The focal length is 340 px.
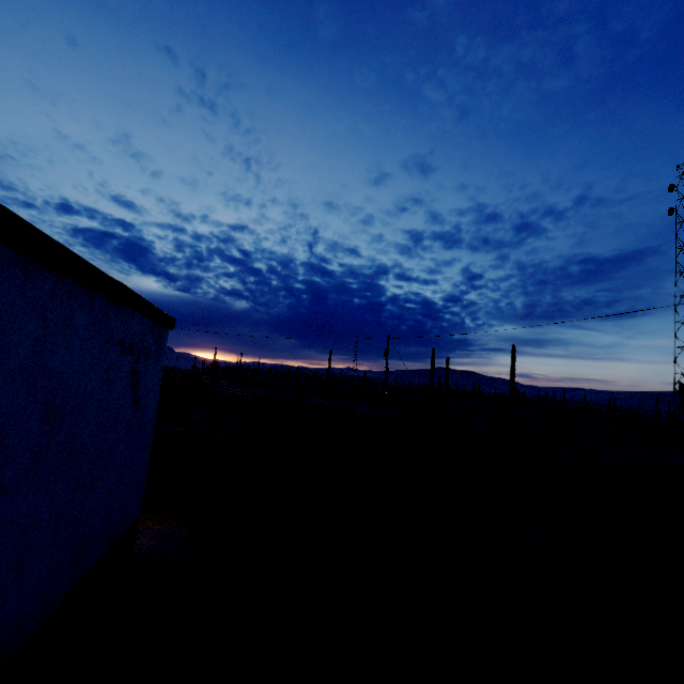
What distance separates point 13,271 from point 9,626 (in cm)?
361

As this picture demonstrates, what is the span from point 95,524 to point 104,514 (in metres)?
0.27

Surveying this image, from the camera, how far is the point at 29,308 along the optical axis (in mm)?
3256

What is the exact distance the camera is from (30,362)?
3.36 m

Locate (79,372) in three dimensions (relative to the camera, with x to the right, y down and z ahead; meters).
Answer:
(-3.27, 0.38, 4.26)

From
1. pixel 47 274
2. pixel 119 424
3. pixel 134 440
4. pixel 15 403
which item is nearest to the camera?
pixel 15 403

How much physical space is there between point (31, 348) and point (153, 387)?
399 centimetres

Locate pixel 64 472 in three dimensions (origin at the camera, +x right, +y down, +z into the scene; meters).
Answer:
(-3.40, 1.61, 4.20)

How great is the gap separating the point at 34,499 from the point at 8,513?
1.28ft

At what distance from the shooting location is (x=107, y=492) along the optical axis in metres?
5.50

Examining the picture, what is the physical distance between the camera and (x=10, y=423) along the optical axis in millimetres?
3186

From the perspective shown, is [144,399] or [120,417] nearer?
[120,417]

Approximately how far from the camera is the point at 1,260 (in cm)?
286

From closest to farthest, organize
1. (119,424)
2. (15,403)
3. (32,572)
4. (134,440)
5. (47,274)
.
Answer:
(15,403)
(47,274)
(32,572)
(119,424)
(134,440)

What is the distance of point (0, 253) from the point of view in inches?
112

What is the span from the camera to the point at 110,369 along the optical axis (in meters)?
5.09

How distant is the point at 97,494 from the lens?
5.16 meters

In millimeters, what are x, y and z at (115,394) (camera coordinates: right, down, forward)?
(-3558, 833, 5383)

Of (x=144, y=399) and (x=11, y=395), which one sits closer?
(x=11, y=395)

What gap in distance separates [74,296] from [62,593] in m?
3.90

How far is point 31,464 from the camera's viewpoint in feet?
11.7

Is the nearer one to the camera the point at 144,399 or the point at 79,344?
the point at 79,344

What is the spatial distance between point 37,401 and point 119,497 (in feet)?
11.0
